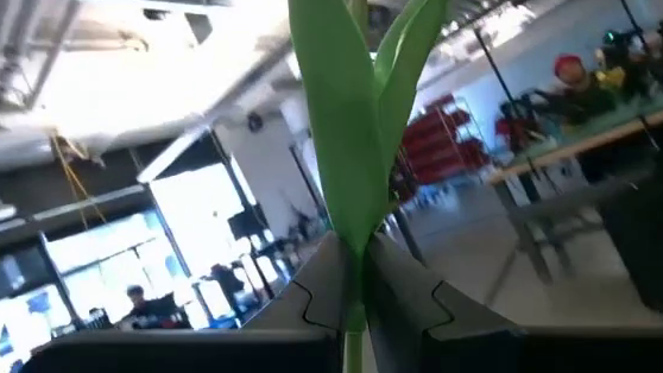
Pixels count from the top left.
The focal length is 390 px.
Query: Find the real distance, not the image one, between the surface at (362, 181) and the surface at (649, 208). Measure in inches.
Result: 87.5
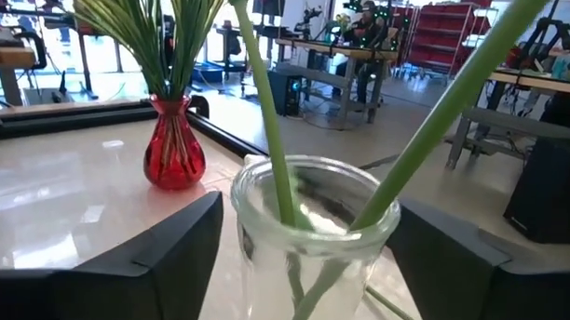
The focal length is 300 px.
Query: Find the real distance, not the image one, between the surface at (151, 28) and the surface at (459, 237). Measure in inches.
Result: 10.6
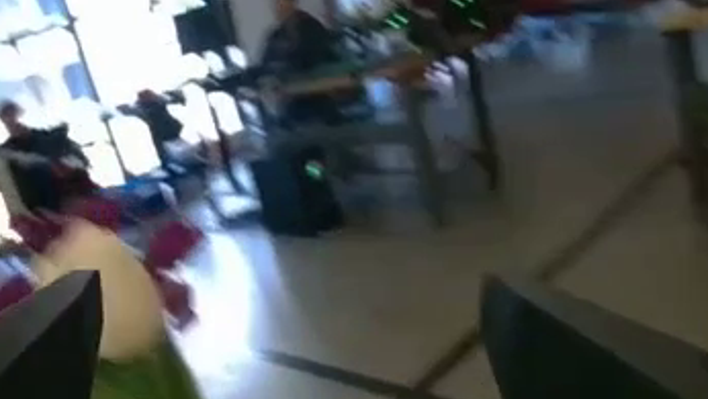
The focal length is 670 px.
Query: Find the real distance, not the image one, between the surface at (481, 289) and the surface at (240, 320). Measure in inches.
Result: 41.2
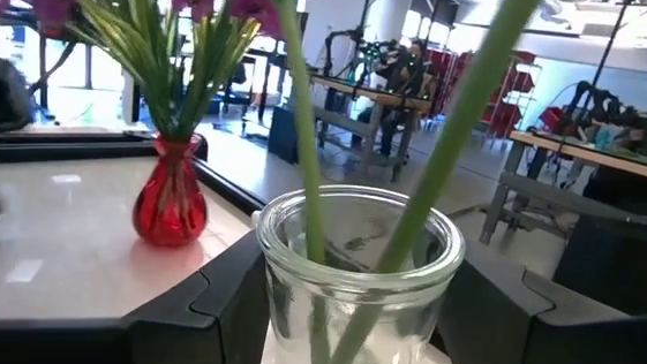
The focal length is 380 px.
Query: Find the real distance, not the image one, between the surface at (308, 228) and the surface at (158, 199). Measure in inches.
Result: 10.6
